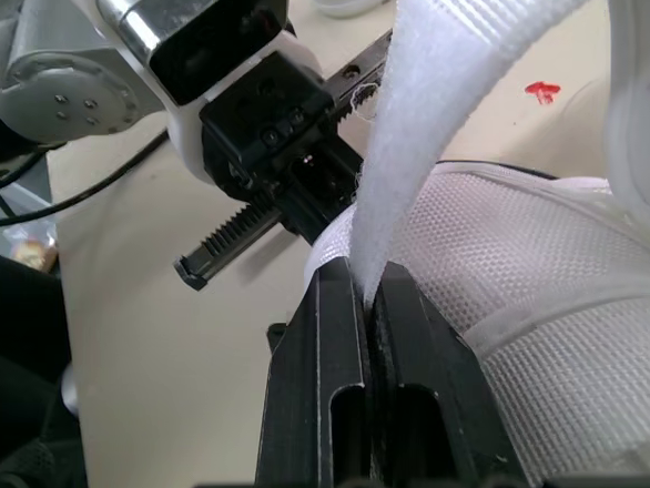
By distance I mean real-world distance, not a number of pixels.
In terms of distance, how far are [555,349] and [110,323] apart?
0.718 ft

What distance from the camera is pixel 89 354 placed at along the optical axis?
0.226m

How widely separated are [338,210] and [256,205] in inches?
1.64

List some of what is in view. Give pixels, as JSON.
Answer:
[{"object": "white strap", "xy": [433, 108]}]

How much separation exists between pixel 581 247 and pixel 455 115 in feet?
0.211

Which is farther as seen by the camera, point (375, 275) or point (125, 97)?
point (125, 97)

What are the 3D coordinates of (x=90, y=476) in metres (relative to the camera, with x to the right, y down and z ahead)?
(-0.104, 0.103, 0.190)

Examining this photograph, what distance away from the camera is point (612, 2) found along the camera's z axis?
0.089m

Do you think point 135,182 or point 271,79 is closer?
point 271,79

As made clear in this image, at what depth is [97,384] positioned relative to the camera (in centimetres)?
21.4

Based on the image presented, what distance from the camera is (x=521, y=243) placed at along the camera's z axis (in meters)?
0.106

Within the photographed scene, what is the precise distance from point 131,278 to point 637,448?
0.766 feet

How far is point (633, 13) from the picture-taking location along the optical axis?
0.087 m

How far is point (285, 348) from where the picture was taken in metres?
0.069

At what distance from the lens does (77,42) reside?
0.595ft

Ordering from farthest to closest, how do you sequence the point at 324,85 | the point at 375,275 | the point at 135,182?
the point at 135,182 → the point at 324,85 → the point at 375,275

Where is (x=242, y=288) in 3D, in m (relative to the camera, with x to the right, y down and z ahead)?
(-0.038, 0.021, 0.202)

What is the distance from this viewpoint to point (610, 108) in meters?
0.109
